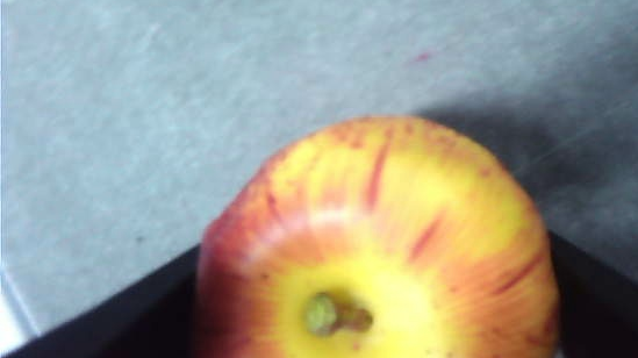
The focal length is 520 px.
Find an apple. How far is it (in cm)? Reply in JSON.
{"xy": [375, 271], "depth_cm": 8.3}
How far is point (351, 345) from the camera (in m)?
0.09
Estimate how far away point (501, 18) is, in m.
0.14
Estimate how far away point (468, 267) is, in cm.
8.1
